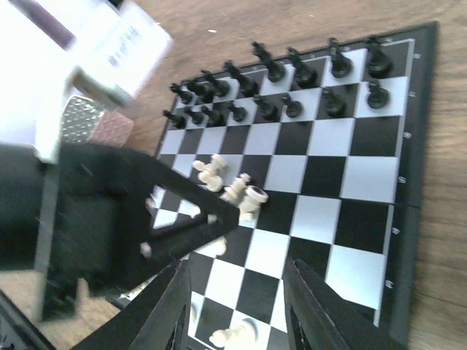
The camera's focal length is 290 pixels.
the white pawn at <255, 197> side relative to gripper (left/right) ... Right.
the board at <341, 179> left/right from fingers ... 7.5 centimetres right.
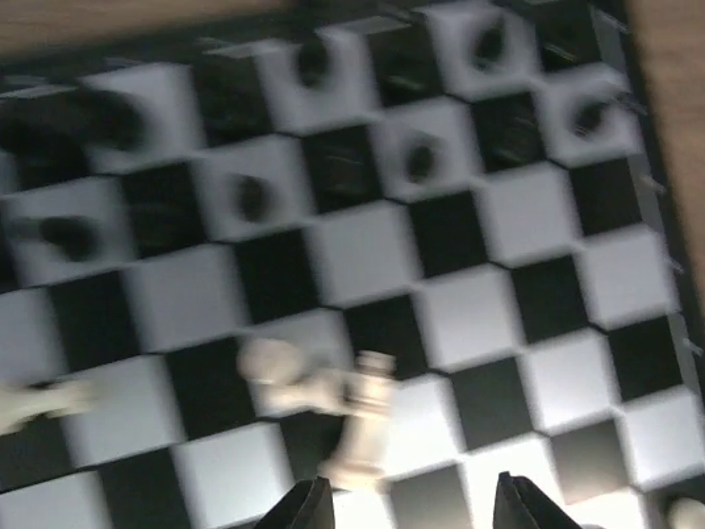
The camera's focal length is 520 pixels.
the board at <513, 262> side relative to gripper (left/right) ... Right.
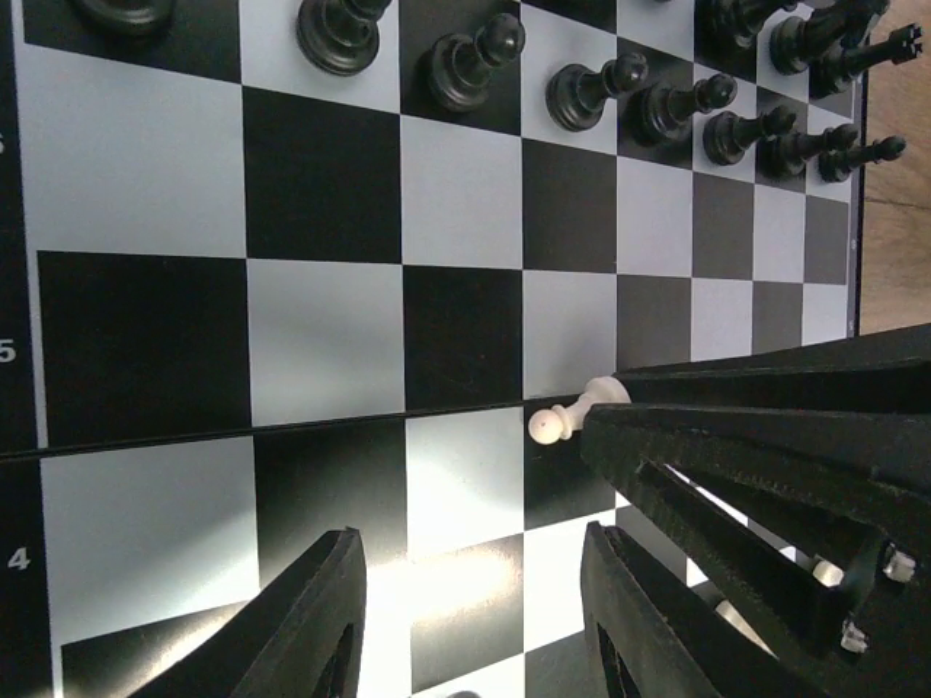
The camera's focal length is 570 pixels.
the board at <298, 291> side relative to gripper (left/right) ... Left.
